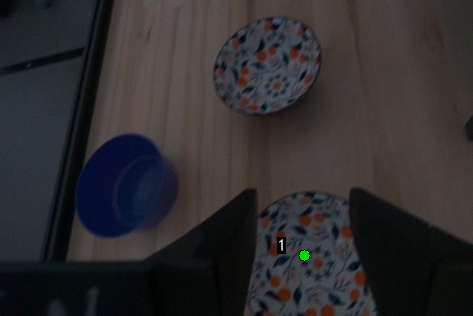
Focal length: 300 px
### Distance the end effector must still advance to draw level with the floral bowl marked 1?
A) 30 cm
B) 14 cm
B

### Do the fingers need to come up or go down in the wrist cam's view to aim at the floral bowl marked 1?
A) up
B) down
B

